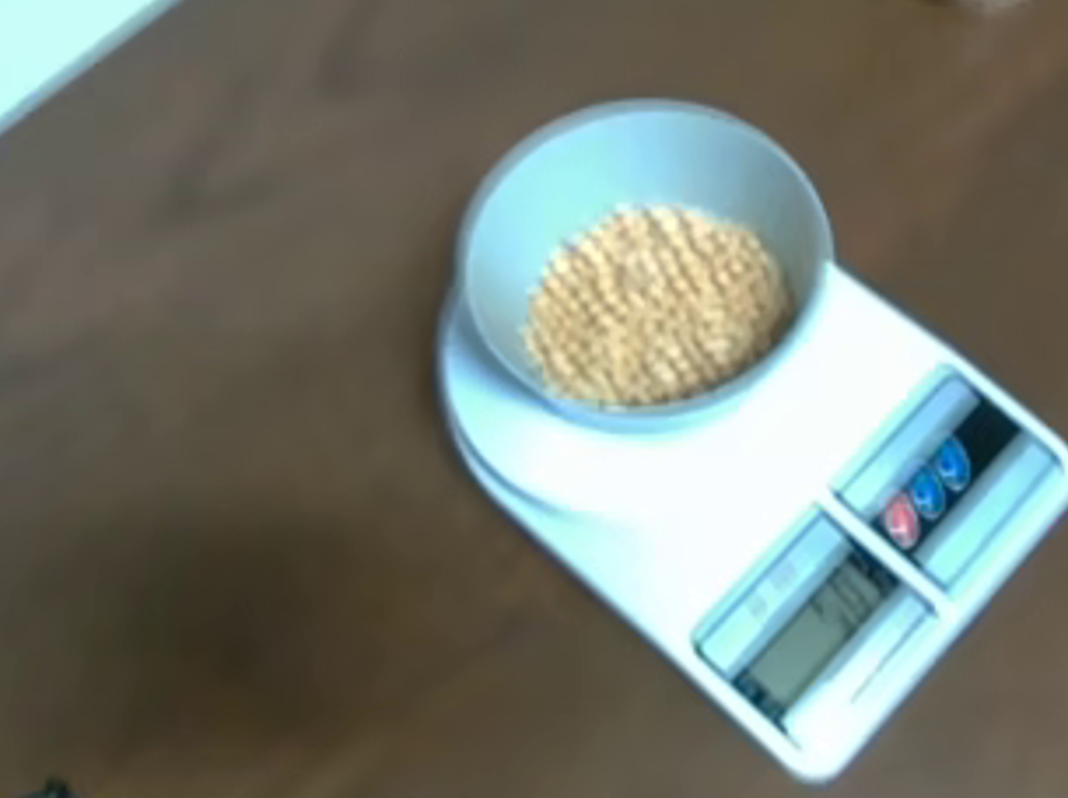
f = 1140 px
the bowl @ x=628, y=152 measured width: 118 millimetres.
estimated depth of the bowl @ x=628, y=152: 406 millimetres.
